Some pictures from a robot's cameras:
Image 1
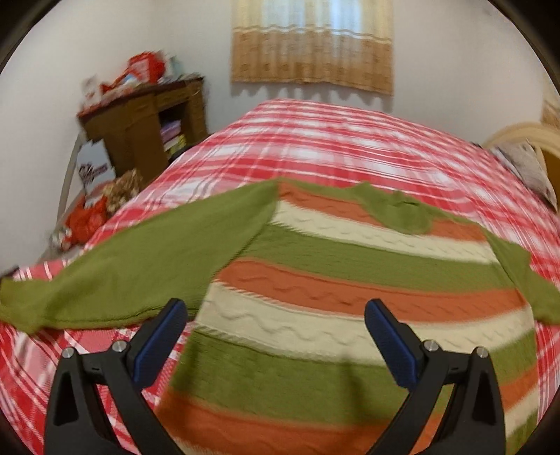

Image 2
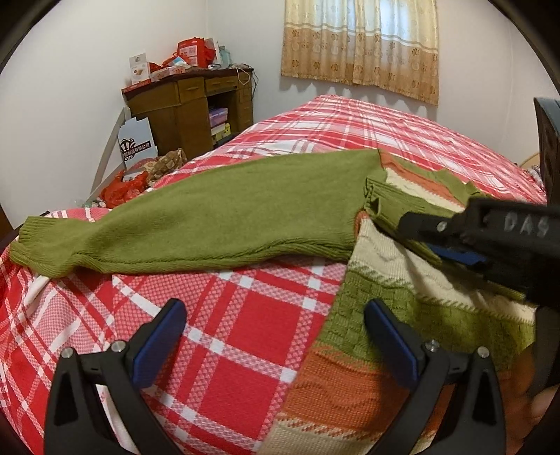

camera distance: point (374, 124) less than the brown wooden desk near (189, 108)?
Yes

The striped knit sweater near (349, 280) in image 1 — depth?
18 centimeters

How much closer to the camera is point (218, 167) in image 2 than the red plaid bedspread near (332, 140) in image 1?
25 centimeters

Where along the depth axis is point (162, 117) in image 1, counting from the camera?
146 centimeters

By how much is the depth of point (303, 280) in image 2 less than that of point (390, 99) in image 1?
139 centimeters

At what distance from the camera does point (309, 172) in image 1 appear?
33 centimeters

